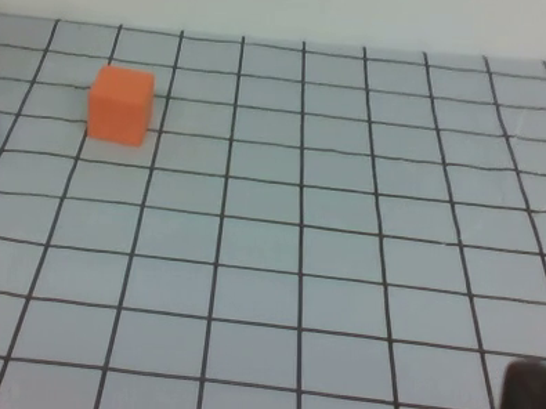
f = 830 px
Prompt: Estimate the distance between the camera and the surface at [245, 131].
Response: About 58.3 centimetres.

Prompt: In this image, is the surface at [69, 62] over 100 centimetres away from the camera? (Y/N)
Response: N

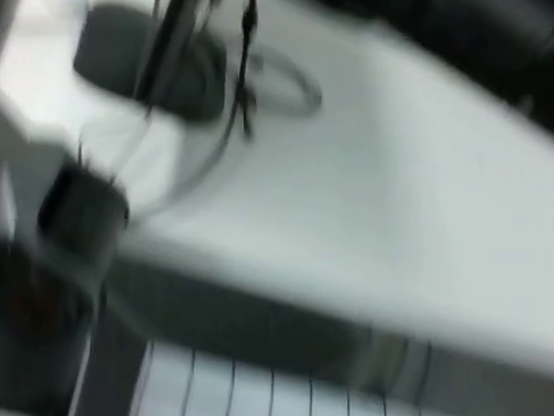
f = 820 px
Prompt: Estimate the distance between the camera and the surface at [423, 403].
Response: About 82.7 centimetres.

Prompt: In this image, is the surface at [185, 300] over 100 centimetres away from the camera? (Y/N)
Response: N

